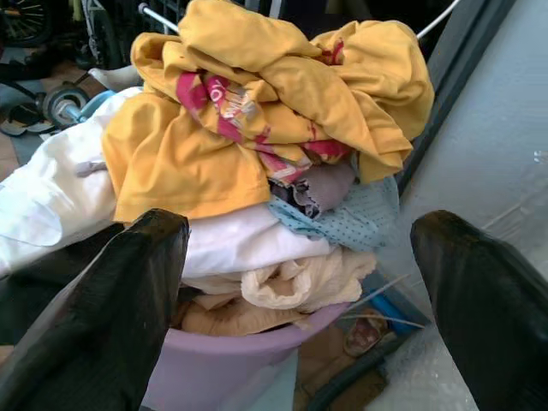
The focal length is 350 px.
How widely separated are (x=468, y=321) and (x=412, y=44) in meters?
0.28

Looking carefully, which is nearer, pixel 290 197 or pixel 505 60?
pixel 290 197

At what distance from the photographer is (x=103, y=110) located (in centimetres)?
36.4

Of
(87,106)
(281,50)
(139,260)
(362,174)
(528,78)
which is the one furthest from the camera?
(87,106)

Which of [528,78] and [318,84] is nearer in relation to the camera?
[318,84]

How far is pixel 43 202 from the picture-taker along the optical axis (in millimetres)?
251

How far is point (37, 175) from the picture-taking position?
27.6 cm

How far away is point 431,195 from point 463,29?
397mm

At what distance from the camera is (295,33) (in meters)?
0.26

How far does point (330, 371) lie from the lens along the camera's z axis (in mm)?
907

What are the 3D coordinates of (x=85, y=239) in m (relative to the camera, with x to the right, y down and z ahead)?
(-0.145, 0.030, 0.267)

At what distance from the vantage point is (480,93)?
0.77m

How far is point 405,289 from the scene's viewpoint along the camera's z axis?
1.06m

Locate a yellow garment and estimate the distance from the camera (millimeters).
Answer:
(258, 95), 251 millimeters

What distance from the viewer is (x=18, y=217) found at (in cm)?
24.9

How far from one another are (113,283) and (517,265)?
77mm

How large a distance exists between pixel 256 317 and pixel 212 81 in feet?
0.63

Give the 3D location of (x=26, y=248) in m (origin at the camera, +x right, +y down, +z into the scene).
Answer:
(-0.167, 0.033, 0.236)
